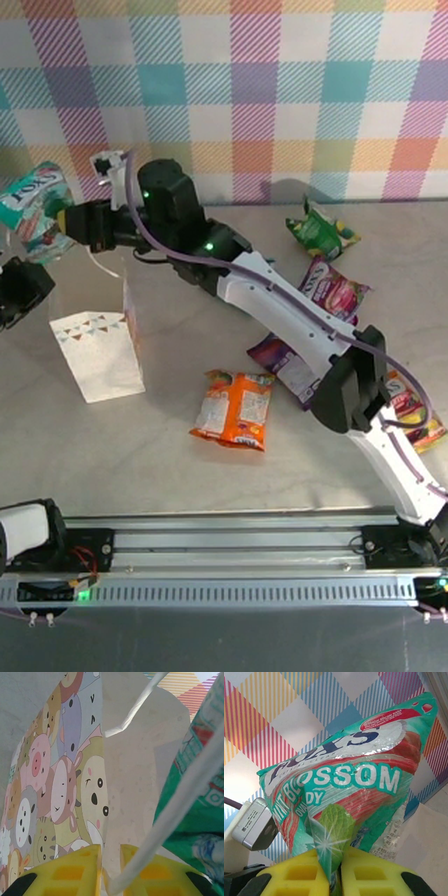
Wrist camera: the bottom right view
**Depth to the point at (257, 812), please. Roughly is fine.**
Roughly 16cm from the viewpoint.

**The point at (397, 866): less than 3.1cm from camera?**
No.

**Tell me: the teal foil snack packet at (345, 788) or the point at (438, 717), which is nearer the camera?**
The teal foil snack packet at (345, 788) is nearer.

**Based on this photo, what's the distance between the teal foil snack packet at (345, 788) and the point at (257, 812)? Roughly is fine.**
About 12cm, straight-line.

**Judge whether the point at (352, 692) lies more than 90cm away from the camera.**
No.

